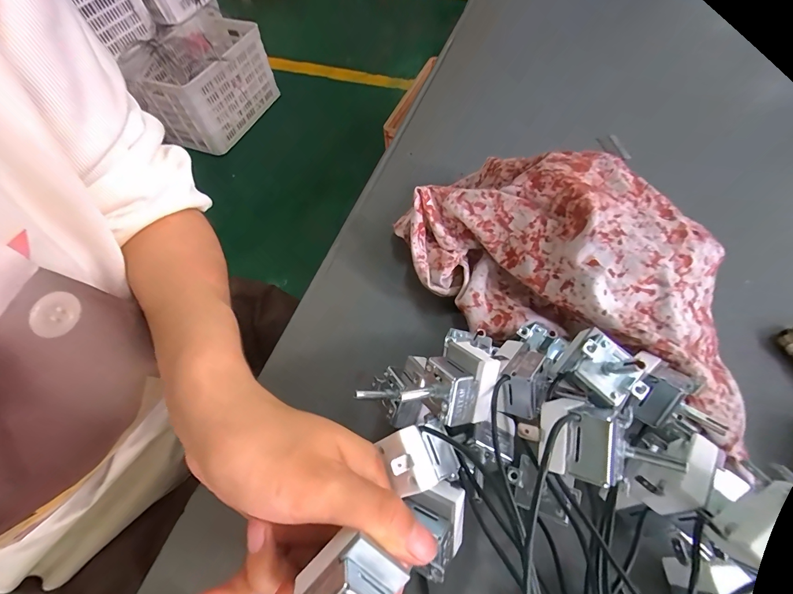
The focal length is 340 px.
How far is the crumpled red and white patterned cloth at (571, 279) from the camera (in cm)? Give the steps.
Opposite edges: (393, 223), (745, 416)
Actual size: about 27.4 cm
Apparent size = sqrt((745 - 393)^2 + (416 - 223)^2) = 401 px
Distance from the camera = focal length * actual size / apparent size = 340 * 27.4 / 401 = 23.2 cm
